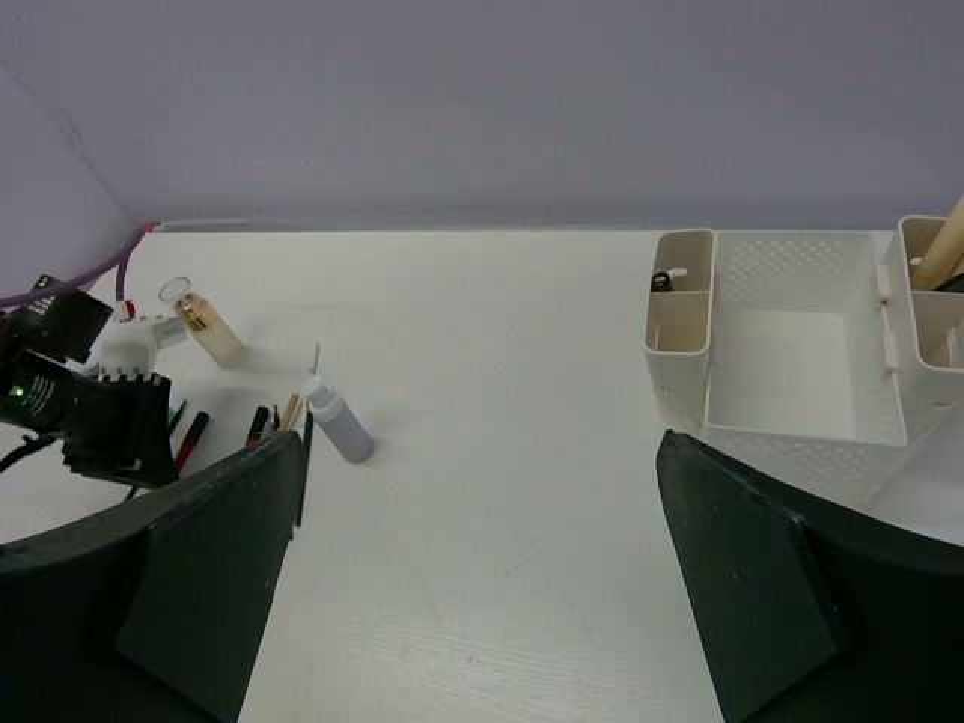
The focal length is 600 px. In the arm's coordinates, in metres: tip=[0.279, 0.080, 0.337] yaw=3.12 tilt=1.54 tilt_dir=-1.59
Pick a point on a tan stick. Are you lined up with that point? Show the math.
Tan stick: at (942, 249)
Going straight down, the gripper lands at: (591, 691)
Gap right in the image ≈ 0.279 m
Gap up in the image ≈ 0.236 m
Image right, in the arm's axes = (cos(yaw), sin(yaw)) = (cos(3.12), sin(3.12)) = (-1.000, 0.022)
Image up, in the arm's axes = (-sin(yaw), cos(yaw)) = (-0.022, -1.000)
Move = gap right × image right + gap up × image up = 0.279 × (-1.000, 0.022) + 0.236 × (-0.022, -1.000) = (-0.284, -0.230) m
New position = tip + move = (0.279, 0.080) + (-0.284, -0.230) = (-0.005, -0.150) m
Distance to move = √((-0.284)² + (-0.230)²) = 0.365 m
Lined up (within 0.02 m)? 0.365 ≥ 0.02, so no
